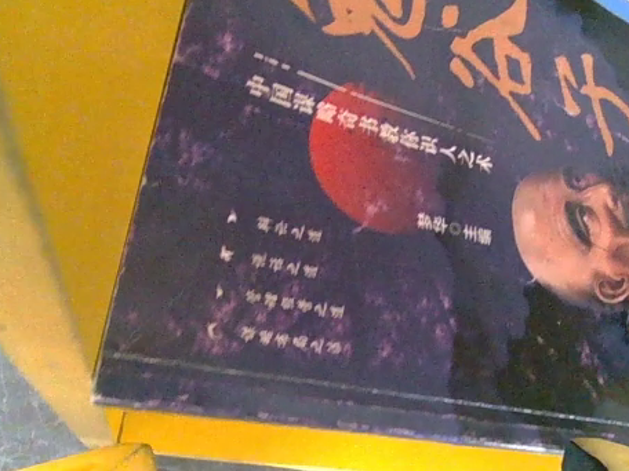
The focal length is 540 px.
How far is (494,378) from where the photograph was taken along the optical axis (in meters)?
0.123

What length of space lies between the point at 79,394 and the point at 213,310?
30 mm

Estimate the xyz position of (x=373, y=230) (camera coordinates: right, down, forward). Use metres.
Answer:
(0.014, -0.001, 0.127)

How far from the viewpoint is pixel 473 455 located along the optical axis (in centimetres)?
26.5

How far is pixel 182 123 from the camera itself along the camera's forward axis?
11.8 centimetres

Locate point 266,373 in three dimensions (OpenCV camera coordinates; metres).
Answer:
(-0.009, 0.028, 0.108)

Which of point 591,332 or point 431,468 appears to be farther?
point 431,468

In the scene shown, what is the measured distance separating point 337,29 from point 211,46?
0.033 meters

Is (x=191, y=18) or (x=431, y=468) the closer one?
(x=191, y=18)

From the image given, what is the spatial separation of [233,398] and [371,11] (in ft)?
0.340

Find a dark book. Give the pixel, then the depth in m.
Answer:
(465,212), 0.137 m

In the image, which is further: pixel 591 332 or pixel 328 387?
pixel 591 332

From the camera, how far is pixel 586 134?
0.534ft

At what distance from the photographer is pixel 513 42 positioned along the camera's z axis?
0.164 meters

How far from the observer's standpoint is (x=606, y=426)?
0.128 m

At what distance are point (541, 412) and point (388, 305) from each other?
1.80 inches

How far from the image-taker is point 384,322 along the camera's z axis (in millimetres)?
120

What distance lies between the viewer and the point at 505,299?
132mm
